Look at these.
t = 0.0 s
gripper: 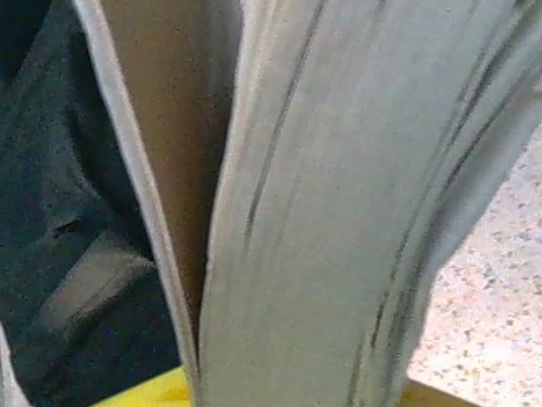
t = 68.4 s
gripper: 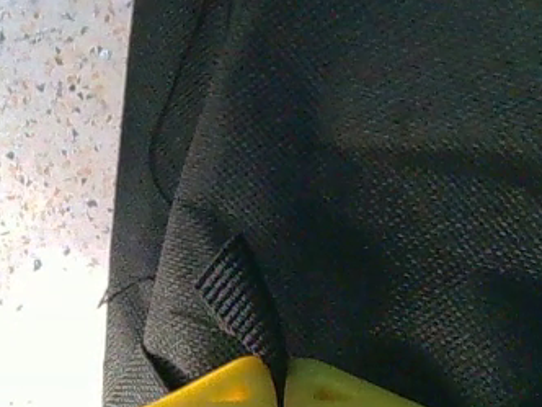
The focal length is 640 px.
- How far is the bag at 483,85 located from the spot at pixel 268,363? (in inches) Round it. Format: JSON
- {"answer_in": 2}
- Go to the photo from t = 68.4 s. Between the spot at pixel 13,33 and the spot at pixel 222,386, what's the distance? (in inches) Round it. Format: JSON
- {"answer_in": 7}
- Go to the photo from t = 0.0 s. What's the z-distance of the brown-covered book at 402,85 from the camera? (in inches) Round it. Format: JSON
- {"answer_in": 2}
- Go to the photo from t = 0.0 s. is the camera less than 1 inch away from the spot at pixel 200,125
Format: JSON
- {"answer": false}
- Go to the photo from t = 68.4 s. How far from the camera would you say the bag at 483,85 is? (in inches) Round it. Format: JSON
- {"answer_in": 4}
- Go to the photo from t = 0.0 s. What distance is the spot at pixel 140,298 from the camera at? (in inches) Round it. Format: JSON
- {"answer_in": 15}
